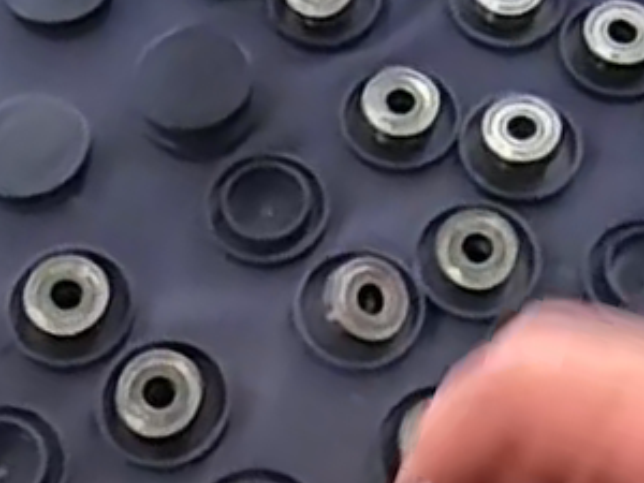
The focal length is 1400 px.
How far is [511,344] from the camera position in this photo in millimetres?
247

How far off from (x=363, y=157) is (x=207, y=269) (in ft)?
0.179

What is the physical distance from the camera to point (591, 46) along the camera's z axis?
40.0 centimetres

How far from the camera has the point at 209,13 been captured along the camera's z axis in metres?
0.417

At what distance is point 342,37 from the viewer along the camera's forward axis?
413 mm

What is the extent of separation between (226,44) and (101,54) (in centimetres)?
3.9

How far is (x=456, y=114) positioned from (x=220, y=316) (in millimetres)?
88

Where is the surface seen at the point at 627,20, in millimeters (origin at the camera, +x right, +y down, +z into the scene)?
(89, -64, 400)

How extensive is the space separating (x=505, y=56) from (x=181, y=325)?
12.4cm

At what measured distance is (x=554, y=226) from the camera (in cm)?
38.2

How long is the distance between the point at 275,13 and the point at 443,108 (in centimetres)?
6.1

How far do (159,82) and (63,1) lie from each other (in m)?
0.046

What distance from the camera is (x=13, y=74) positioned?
414mm

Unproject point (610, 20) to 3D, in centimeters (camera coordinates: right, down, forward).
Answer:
(8.4, -6.4, 40.0)

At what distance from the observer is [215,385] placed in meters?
0.362

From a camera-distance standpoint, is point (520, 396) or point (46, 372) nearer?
point (520, 396)

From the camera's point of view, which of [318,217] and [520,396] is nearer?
[520,396]

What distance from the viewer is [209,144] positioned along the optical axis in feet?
1.299

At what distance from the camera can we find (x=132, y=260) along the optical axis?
1.265 feet

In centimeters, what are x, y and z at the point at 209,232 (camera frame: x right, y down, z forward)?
(-3.1, -0.3, 38.6)
